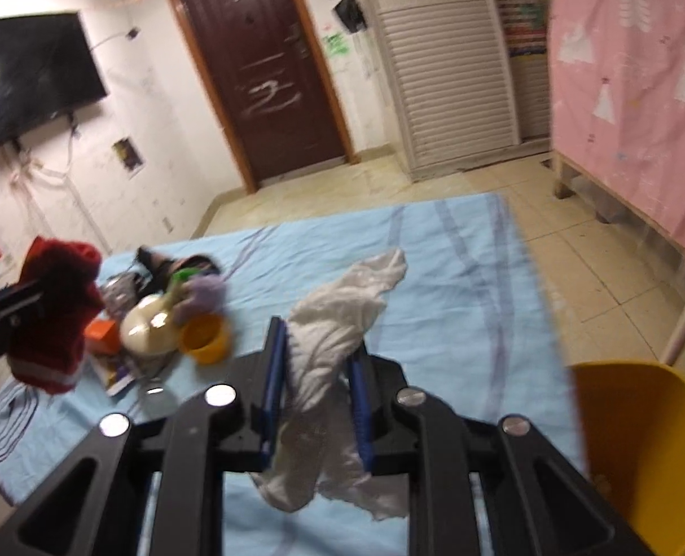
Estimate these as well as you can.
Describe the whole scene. A gripper is holding a crumpled white cloth above a surface covered with a light blue sheet, with a cluster of mixed objects on the left and a yellow container at the lower right. Behind it are a tiled floor, a dark reddish-brown door, a wall-mounted screen and a pink patterned covering. A second dark gripper at the left edge seems to be holding something red.
Which is nearer to us in this shot, the spot at pixel (82, 230) or the blue sheet located at (448, 255)? The blue sheet located at (448, 255).
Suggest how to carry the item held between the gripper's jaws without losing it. Keep the jaws firmly closed.
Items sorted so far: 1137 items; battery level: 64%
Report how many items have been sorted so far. So far, 1137 items have been sorted.
Distance of the white rag located at (336, 334) from the lens? Measure in centimetres. About 10.4 centimeters.
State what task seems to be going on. Items such as a white cloth and a red fabric-like object appear to be getting picked up and moved from a cluttered surface.
